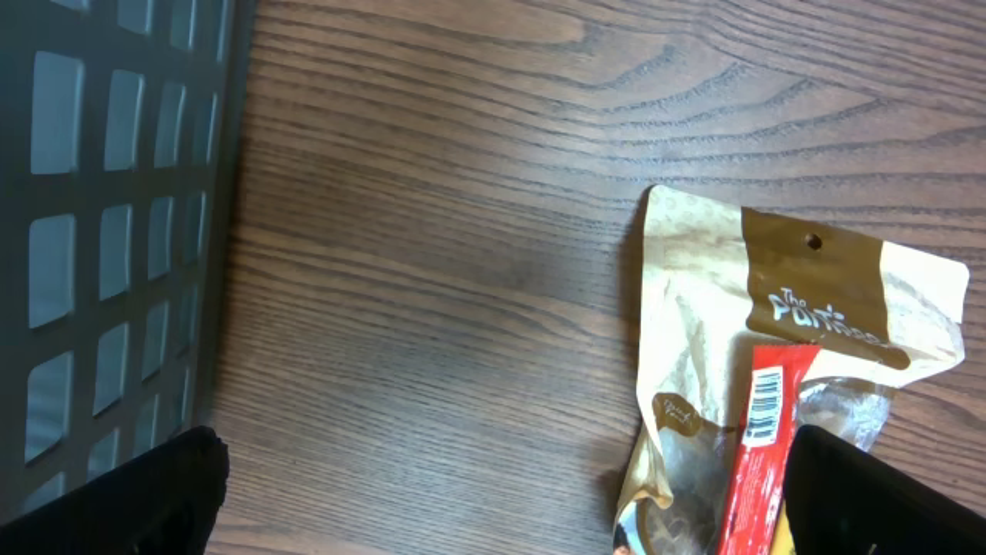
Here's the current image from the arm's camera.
Q1. In this picture, the tan snack pouch is left of the gripper or right?
A1. Right.

Q2. Report the horizontal and vertical correction that brings the gripper in line with the grey basket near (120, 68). Measure in centimetres.
A2. 9.8 cm left / 6.5 cm up.

Q3. How far must I push the gripper forward so the fingertips line up with the tan snack pouch, in centimetres?
A3. 12.3 cm.

Q4. Operator check: the white barcode left or right of TCP?
A4. Right.

Q5. how far do the fingers have to go forward to get to the grey basket
Measure in centimetres.
A5. 7.1 cm.

Q6. what is distance of the white barcode to the camera
Measure in centimetres.
A6. 19.9 cm.

